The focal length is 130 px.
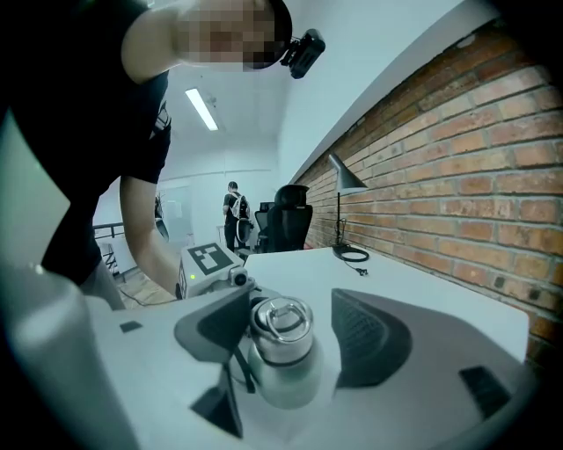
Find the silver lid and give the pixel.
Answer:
(281,322)

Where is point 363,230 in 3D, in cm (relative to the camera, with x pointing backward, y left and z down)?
(-64.6, -41.2, 3.5)

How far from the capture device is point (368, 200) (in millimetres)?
598

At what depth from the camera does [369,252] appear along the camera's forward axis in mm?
561

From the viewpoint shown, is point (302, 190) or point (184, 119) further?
point (184, 119)

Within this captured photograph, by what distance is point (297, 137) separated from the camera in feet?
4.236

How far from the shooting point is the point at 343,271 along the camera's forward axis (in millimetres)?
419

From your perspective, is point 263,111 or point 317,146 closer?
point 317,146

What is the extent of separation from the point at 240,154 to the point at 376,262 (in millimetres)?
3814

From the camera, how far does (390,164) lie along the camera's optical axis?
17.18 inches

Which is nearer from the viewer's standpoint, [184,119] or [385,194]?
[385,194]

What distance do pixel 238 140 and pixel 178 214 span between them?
266.7 centimetres

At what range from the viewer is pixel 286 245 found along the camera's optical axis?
1.017m

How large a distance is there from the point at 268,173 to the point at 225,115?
69.48 inches

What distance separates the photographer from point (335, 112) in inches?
21.35

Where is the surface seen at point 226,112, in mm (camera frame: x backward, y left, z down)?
(-2139, 1239, -2337)

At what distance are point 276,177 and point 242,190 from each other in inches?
39.19

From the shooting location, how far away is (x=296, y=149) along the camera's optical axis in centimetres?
139.8
